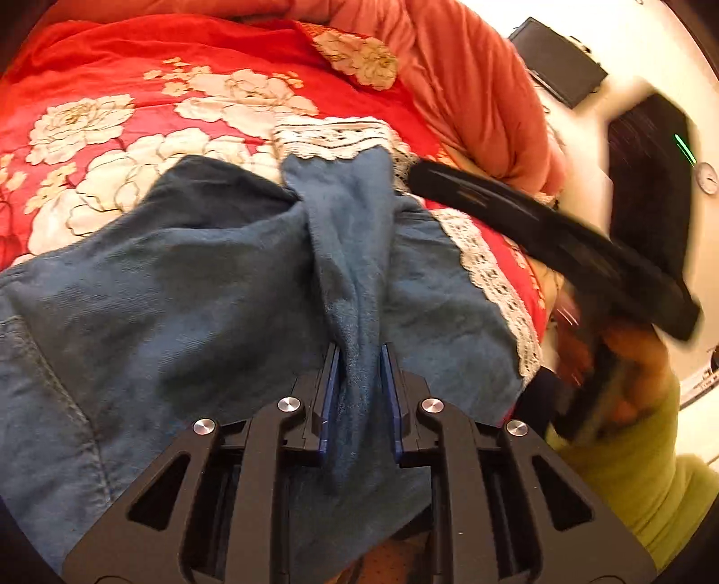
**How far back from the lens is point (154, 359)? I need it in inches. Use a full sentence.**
Point (154, 359) is at a depth of 2.7 in.

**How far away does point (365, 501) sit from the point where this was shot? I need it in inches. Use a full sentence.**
The camera is separated from point (365, 501) by 3.7 in.

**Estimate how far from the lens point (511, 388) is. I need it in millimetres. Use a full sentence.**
From the lens, point (511, 388) is about 197 mm away.

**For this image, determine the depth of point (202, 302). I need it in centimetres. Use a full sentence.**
Relative to the camera, point (202, 302) sits at a depth of 8.4 cm.

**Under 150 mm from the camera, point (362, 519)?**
Yes.

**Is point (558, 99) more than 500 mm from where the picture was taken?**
Yes.

